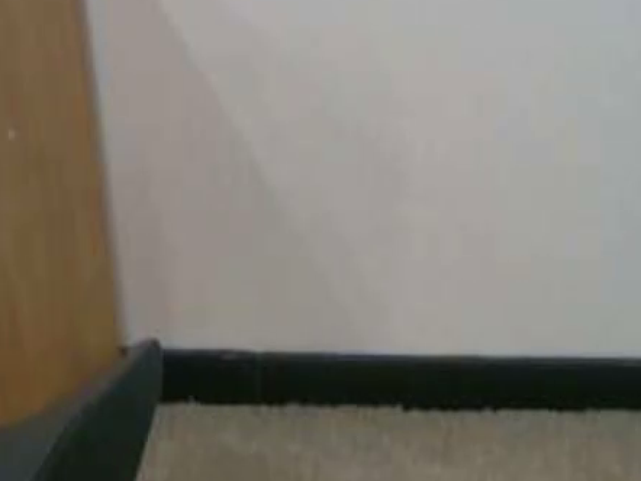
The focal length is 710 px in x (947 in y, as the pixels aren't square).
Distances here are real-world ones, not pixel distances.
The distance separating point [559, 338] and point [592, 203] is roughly 126 millimetres.
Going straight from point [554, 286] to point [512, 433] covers 134 millimetres.
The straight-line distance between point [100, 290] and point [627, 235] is 567 millimetres.
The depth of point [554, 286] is 765 millimetres.
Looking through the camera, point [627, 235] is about 740 millimetres away.
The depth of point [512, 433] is 771 millimetres.
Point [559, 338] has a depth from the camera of 784 millimetres.
